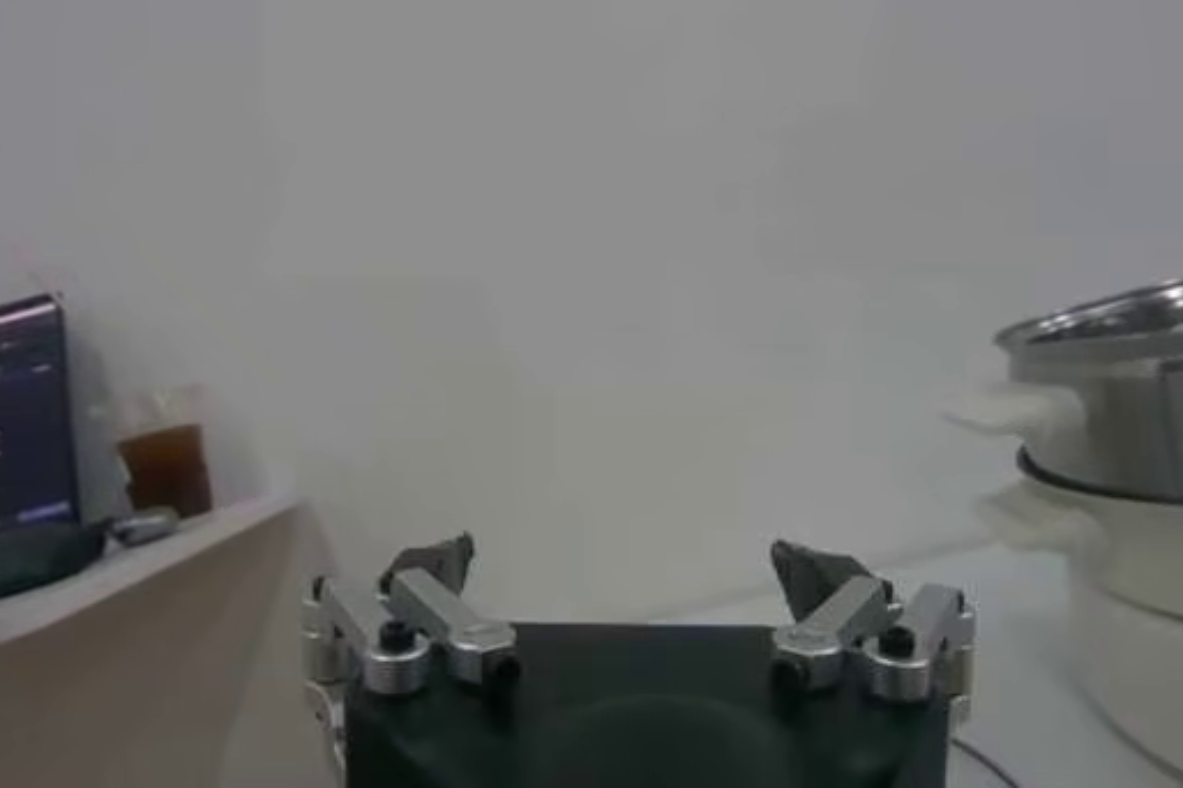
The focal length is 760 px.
- Range to the handle at column 1036, row 524?
- About 0.383 m.
- Is the handle at column 1036, row 524's width under 0.049 m? Yes or no?
- Yes.
- How long is the handle at column 1036, row 524, as best you can tell?
- Probably 0.064 m.
